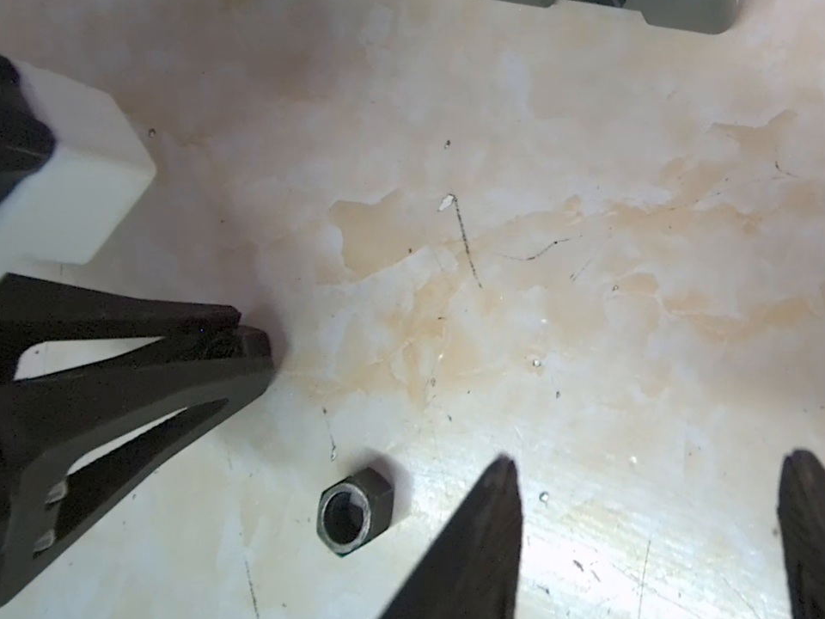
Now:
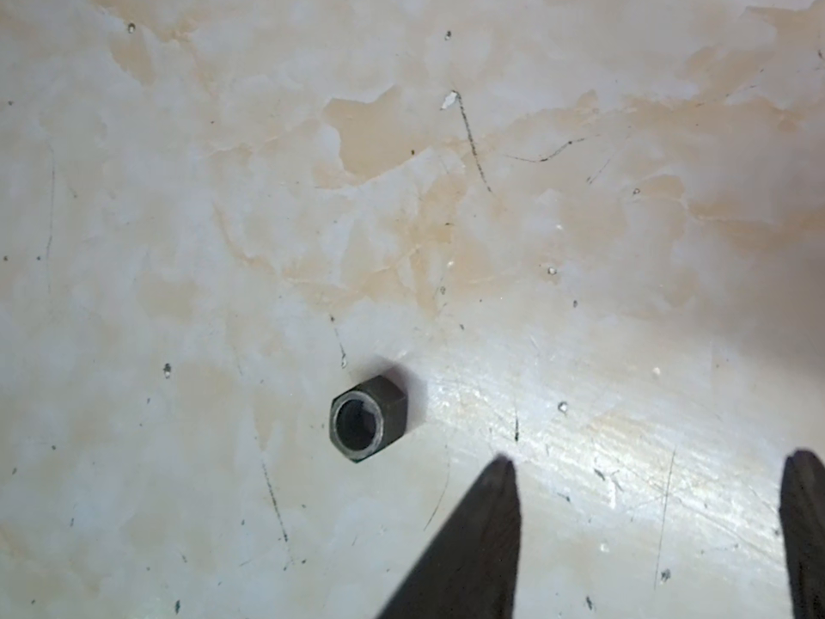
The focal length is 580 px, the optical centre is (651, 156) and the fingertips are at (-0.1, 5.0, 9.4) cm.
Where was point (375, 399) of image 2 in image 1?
[363, 491]
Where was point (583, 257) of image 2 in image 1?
[565, 349]
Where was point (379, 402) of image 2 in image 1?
[367, 494]
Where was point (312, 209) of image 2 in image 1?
[311, 304]
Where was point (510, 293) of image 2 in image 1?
[496, 384]
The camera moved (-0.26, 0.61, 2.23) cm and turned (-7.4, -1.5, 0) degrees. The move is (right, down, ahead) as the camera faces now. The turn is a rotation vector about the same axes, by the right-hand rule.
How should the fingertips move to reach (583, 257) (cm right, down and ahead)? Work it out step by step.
In image 1: (565, 349)
Lens distortion: small, but non-square pixels can throw off triangulation
Estimated depth ≈ 18.4 cm
Right of the camera ≈ -2.2 cm
Down from the camera ≈ 3.0 cm
Offset = (right, down, depth) − fingertips = (-2.2, 3.0, 18.4) − (-0.1, 5.0, 9.4) = (-2.1, -2.0, 9.0) cm
Between the fingers? no
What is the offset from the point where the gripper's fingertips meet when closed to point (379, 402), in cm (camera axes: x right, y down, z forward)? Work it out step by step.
In image 1: (367, 494)
Lens distortion: small
Without the rotation = (367, 494) rotated by (7.4, 1.5, 0) degrees = (402, 397)
Shift in x = 402 − 379 = 23 px
Pixels from centre = 402 − 651 = -249 px
Depth = (focal length × move right − pixels from centre × move ahead) / shift = (580 × (-0.26) − (-249) × 2.23) / 23 = (-150.8 − (-555.27)) / 23 = 404.47 / 23 = 17.6 cm
Right of the camera ≈ -8.3 cm
Down from the camera ≈ 7.0 cm
Offset = (right, down, depth) − fingertips = (-8.3, 7.0, 17.6) − (-0.1, 5.0, 9.4) = (-8.2, 2.0, 8.2) cm
Between the fingers? no
